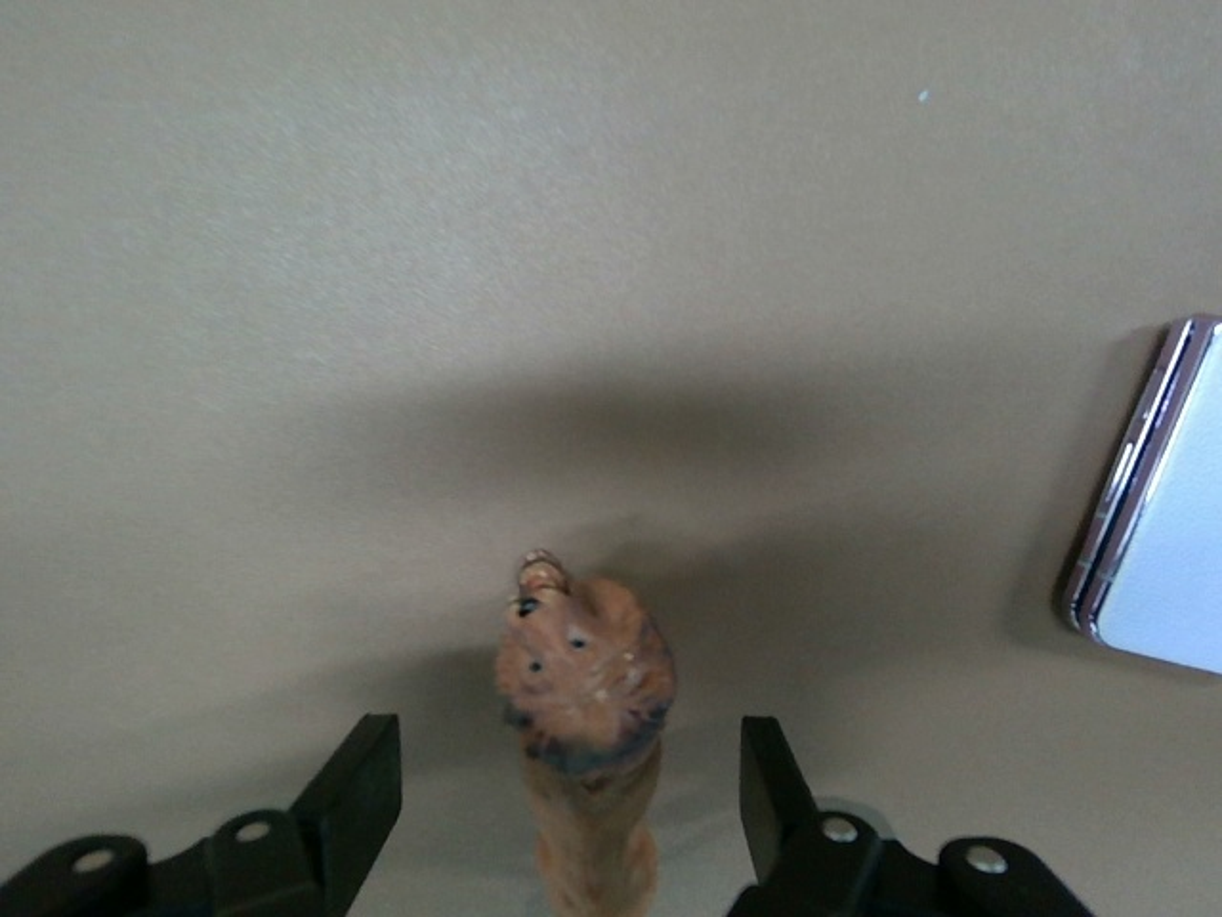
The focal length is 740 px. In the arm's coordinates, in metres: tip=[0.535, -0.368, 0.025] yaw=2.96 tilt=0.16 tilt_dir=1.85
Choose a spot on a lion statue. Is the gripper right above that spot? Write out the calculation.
Lion statue: pixel (583, 738)
Where the gripper would land: (570, 746)
Error right in the image ≈ 0.004 m
Error up in the image ≈ 0.025 m
Image right, in the arm's axes = (cos(yaw), sin(yaw)) = (cos(2.96), sin(2.96)) = (-0.984, 0.181)
Image up, in the arm's axes = (-sin(yaw), cos(yaw)) = (-0.181, -0.984)
Move = error right * image right + error up * image up = 0.004 * (-0.984, 0.181) + 0.025 * (-0.181, -0.984) = (-0.008, -0.024) m
New position = tip + move = (0.535, -0.368) + (-0.008, -0.024) = (0.527, -0.392) m
Distance to move = sqrt((-0.008)^2 + (-0.024)^2) = 0.025 m
Lined up (within 0.02 m)? 0.025 >= 0.02, so no
